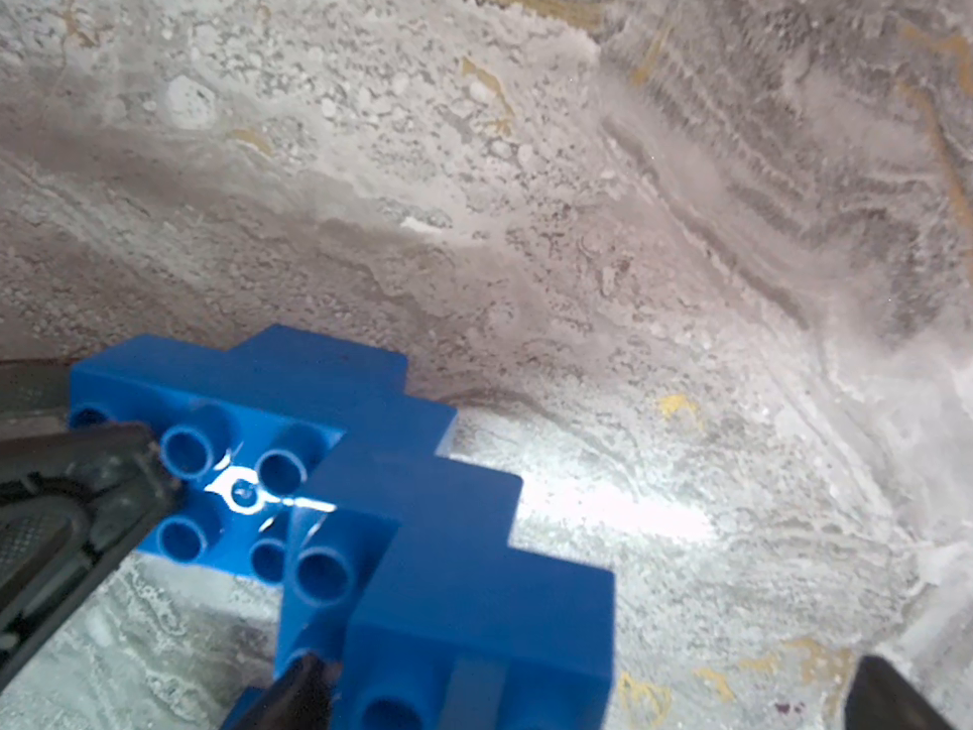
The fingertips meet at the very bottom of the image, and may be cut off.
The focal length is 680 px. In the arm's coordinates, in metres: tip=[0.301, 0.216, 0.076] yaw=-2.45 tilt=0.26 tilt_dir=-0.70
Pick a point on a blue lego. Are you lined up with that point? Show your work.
Blue lego: at (465, 630)
Where the gripper would land: (581, 700)
Offset right in the image ≈ -0.012 m
Offset up in the image ≈ 0.019 m
Image right, in the arm's axes = (cos(yaw), sin(yaw)) = (cos(-2.45), sin(-2.45)) = (-0.770, -0.638)
Image up, in the arm's axes = (-sin(yaw), cos(yaw)) = (0.638, -0.770)
Move = offset right × image right + offset up × image up = -0.012 × (-0.770, -0.638) + 0.019 × (0.638, -0.770) = (0.021, -0.007) m
Target = tip + move = (0.301, 0.216) + (0.021, -0.007) = (0.322, 0.209) m
Length of the move = √(0.021² + (-0.007)²) = 0.022 m
Lined up (within 0.02 m)? 0.022 ≥ 0.02, so no
